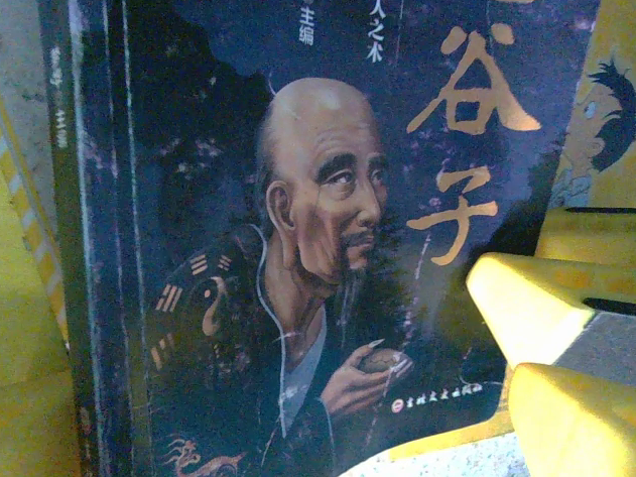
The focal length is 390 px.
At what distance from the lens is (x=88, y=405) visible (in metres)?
0.076

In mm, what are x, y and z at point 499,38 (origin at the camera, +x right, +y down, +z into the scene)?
(55, -60, 117)

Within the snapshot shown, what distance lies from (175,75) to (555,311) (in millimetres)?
111

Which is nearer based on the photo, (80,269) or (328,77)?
(80,269)

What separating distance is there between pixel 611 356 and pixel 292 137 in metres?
0.102

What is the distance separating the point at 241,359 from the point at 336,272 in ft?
0.109

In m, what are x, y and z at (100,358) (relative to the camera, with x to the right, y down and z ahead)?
(-0.044, 0.024, 0.079)

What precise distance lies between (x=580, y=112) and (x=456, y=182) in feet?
0.290

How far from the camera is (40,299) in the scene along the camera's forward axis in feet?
0.305

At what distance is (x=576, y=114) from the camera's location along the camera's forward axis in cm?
16.5

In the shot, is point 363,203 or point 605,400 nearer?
point 605,400

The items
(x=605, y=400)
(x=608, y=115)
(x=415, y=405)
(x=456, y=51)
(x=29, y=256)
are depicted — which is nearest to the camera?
(x=605, y=400)

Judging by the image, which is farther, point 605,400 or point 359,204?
point 359,204

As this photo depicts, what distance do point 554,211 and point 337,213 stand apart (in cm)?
10.1

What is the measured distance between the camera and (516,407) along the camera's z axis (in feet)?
0.297

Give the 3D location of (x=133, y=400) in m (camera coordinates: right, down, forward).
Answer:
(-0.042, 0.037, 0.090)

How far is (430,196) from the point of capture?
119 millimetres

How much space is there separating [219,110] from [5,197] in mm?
54

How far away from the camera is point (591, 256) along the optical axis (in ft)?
0.451

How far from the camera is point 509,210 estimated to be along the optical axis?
0.437 feet

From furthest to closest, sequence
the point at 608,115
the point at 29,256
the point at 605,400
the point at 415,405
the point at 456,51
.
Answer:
the point at 608,115, the point at 415,405, the point at 456,51, the point at 29,256, the point at 605,400

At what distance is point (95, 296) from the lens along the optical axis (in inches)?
3.01

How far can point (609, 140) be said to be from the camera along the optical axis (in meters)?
0.178
